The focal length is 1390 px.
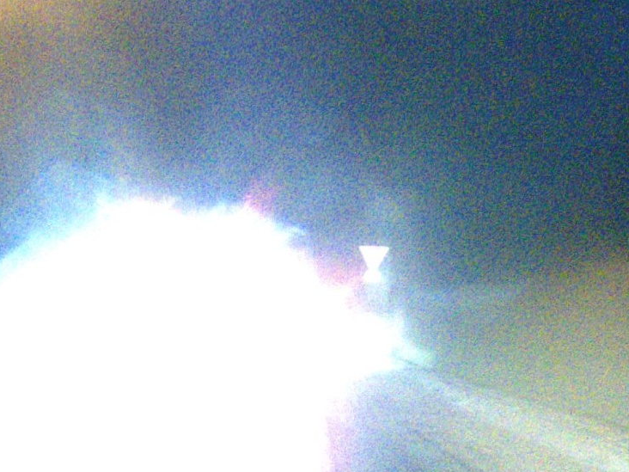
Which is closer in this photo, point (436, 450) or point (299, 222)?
point (436, 450)

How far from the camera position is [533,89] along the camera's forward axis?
54.4 m

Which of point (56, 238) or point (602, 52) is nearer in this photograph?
point (56, 238)

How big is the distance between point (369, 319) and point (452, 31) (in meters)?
17.7

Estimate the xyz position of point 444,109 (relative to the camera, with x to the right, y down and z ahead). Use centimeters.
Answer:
(486, -448, 5231)

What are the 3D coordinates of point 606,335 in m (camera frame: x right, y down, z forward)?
(3.94, 1.29, 18.74)

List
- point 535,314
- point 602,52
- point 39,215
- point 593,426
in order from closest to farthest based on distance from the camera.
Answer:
1. point 593,426
2. point 535,314
3. point 39,215
4. point 602,52

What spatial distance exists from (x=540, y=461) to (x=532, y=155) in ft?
132

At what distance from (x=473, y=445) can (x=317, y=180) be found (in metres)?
25.1

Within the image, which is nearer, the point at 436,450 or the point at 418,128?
the point at 436,450

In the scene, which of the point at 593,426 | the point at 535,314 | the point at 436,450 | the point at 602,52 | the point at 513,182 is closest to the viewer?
the point at 436,450

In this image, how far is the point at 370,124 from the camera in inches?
1589

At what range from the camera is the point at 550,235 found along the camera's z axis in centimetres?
4022

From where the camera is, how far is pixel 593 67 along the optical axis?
4444 centimetres

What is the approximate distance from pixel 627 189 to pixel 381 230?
1035 cm

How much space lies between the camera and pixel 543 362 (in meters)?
22.6

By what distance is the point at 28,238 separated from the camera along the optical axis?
3987 cm

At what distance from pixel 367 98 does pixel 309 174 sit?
5.40 m

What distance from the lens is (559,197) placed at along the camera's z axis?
1476 inches

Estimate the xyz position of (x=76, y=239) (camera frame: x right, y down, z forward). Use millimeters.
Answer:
(-6866, 104, 40009)

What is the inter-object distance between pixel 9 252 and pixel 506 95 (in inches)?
877

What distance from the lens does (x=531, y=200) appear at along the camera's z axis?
49828 millimetres

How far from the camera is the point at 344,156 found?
40324mm
